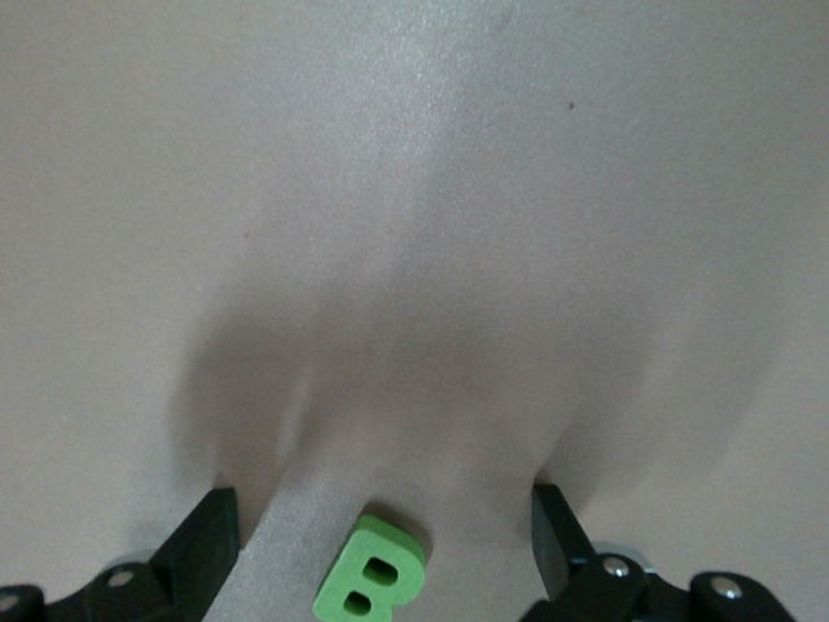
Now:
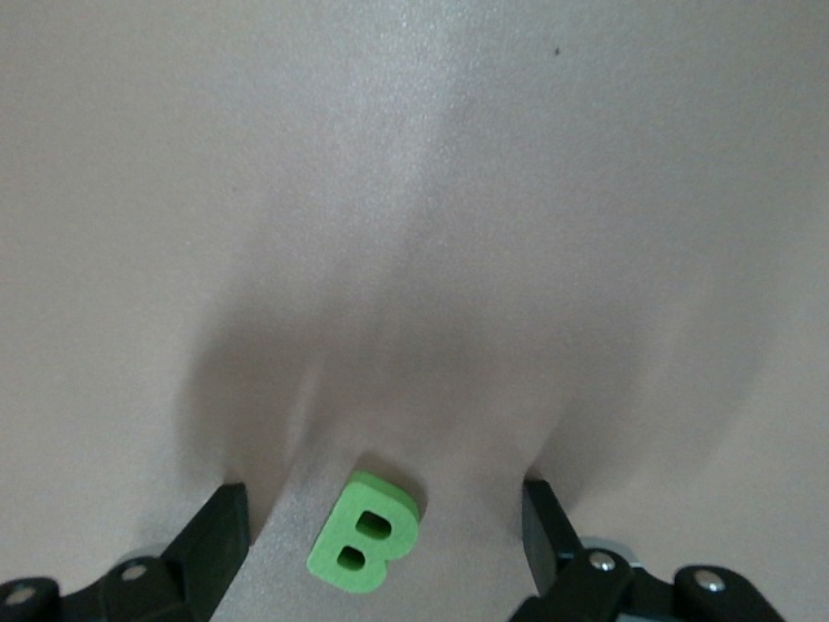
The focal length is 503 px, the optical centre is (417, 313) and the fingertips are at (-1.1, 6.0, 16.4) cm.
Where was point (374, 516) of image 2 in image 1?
[381, 562]
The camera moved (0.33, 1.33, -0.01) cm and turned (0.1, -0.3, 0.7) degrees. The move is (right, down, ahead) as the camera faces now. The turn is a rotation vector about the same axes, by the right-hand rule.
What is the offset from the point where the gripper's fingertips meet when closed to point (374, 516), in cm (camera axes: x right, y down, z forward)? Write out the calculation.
Match in image 1: (381, 562)
Lens distortion: small
With the camera's turn undone = (381, 562) rotated by (-0.1, 0.3, -0.7) degrees = (387, 563)
Shift in y = 563 − 516 = 47 px
Pixels from centre = 563 − 313 = 250 px
Depth = (focal length × move down − pixels from centre × move ahead) / shift = (503 × 1.33 − 250 × (-0.01)) / 47 = (668.99 − (-2.5)) / 47 = 671.49 / 47 = 14.3 cm
Right of the camera = (x − centre x) × depth / focal length = (374 − 417) × 14.3 / 503 = -1.2 cm
Down from the camera = (y − centre y) × depth / focal length = (516 − 313) × 14.3 / 503 = 5.8 cm
Offset = (right, down, depth) − fingertips = (-1.2, 5.8, 14.3) − (-1.1, 6.0, 16.4) = (-0.1, -0.2, -2.1) cm
Would closing now pinch that exact spot? yes
